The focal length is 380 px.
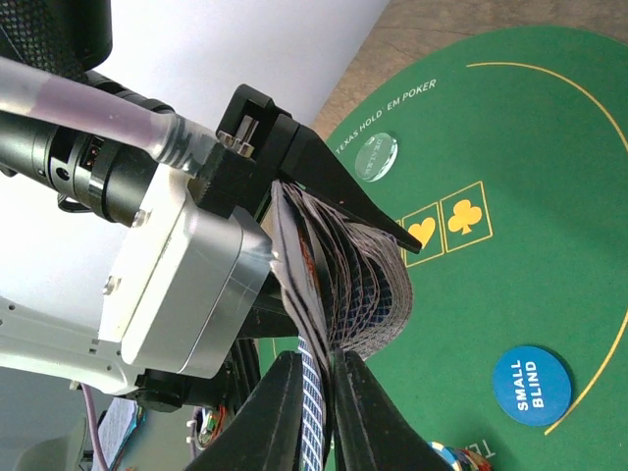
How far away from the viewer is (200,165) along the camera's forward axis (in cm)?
9.4

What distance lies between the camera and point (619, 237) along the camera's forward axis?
0.238 meters

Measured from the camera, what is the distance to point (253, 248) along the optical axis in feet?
0.308

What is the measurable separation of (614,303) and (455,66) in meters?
0.290

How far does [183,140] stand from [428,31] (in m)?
0.484

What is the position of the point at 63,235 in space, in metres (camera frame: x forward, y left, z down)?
(0.676, 0.444, -0.001)

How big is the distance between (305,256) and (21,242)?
2.484 feet

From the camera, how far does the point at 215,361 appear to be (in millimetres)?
100

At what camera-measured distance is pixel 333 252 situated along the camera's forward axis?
12.0cm

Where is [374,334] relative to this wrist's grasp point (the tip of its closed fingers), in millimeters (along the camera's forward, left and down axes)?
(44, -21, 2)

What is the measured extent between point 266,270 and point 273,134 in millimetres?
67

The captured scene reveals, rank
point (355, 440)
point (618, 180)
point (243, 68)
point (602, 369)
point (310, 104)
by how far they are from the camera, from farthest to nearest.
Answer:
point (310, 104) → point (243, 68) → point (618, 180) → point (602, 369) → point (355, 440)

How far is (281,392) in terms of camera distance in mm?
71

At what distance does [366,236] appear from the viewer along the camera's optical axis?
0.142 metres

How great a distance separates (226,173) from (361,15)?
665mm

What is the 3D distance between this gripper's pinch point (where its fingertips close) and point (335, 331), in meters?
0.031

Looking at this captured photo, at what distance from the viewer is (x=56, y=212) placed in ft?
2.139

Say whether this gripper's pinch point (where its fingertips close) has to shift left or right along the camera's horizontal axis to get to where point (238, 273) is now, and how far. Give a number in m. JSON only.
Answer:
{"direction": "left", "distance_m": 0.019}

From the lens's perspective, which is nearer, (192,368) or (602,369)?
(192,368)

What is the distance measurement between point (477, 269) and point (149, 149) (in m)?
0.282

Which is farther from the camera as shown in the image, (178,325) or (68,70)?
(68,70)

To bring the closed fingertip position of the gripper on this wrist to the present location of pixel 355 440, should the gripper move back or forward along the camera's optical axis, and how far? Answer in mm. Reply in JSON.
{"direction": "back", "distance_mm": 36}

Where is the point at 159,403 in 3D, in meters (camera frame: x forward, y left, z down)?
(0.460, 0.185, 0.204)

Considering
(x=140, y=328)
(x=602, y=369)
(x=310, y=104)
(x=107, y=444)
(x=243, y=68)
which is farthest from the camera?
(x=107, y=444)

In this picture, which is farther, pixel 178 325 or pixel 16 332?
pixel 16 332

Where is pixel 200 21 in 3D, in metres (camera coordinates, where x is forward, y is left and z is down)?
(0.575, 0.169, -0.325)

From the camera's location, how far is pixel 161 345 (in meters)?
0.092
